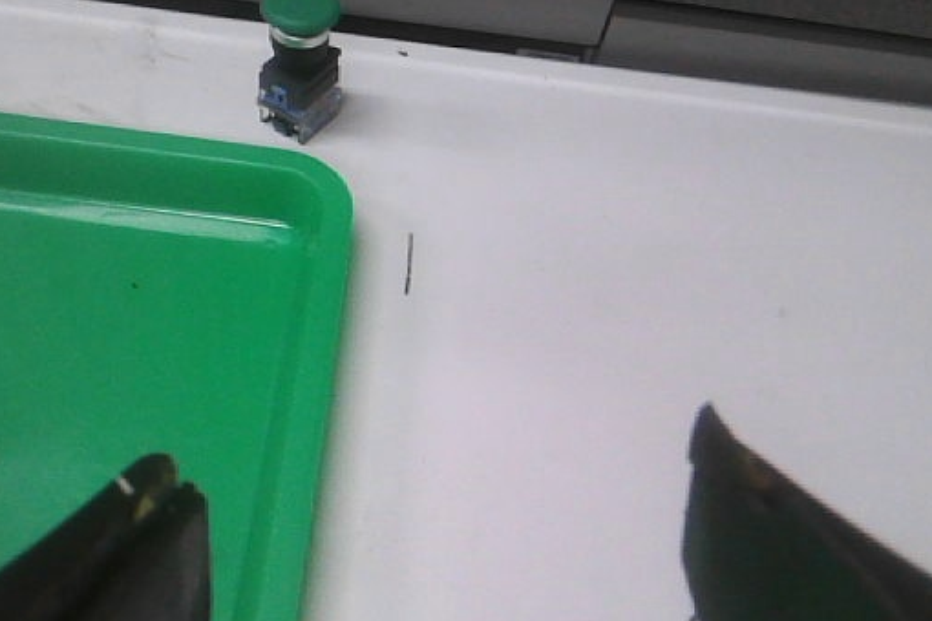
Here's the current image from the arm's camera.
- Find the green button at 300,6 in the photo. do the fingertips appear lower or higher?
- Lower.
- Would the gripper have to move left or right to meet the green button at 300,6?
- Left.
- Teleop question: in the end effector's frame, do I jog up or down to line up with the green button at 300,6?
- Up.
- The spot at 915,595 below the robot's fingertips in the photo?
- Yes.
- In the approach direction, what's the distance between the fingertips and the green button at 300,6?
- ~346 millimetres.
